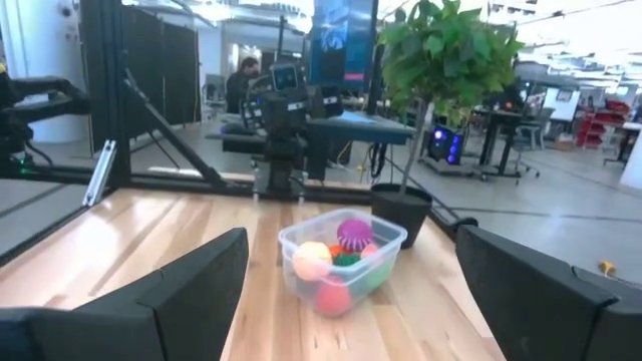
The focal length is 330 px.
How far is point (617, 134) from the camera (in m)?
5.423
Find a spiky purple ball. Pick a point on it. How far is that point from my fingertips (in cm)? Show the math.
Where the fingertips would meet: pixel (353, 237), depth ≈ 10.9 cm
Spiky purple ball: pixel (355, 236), depth ≈ 48.9 cm
Ahead = object depth - fingertip depth = 48.9 - 10.9 = 38.0 cm
Right of the fingertips ≈ 4.0 cm
Down from the fingertips ≈ 6.2 cm
Total distance = sqrt(ahead^2 + right^2 + down^2) = sqrt(38.0^2 + 4.0^2 + 6.2^2) = 38.7 cm
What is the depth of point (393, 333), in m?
0.400
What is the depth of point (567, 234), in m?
2.986
